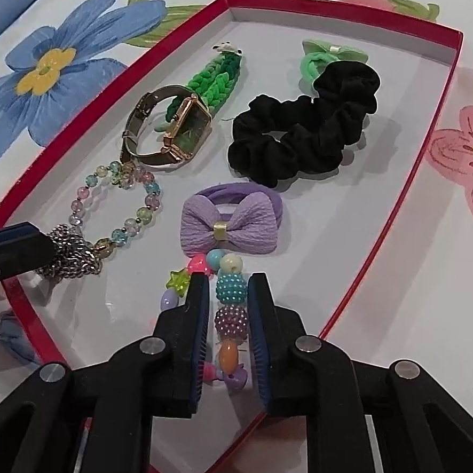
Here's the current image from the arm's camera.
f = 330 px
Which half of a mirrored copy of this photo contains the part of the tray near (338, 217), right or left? left
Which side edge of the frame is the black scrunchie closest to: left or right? right
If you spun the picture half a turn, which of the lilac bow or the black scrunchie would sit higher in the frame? the lilac bow
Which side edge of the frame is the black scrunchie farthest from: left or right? left
